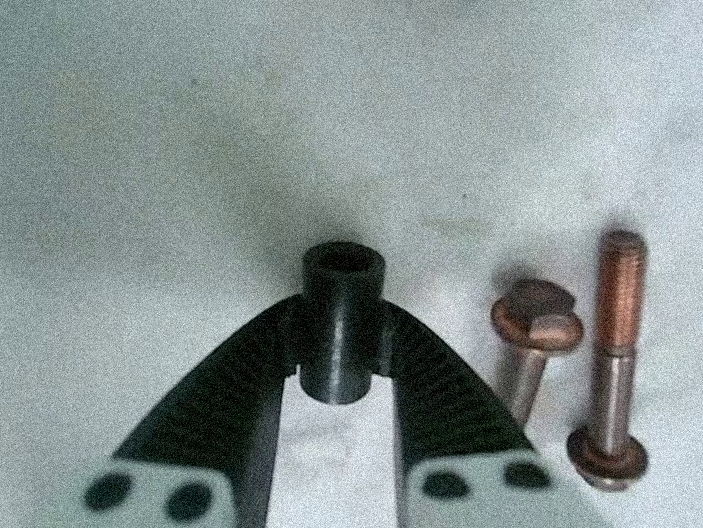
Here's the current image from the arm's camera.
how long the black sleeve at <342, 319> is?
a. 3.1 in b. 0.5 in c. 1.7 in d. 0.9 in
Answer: c
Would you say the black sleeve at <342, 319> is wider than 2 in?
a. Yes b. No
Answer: b
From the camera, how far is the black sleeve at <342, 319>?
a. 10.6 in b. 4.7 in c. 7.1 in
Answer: b
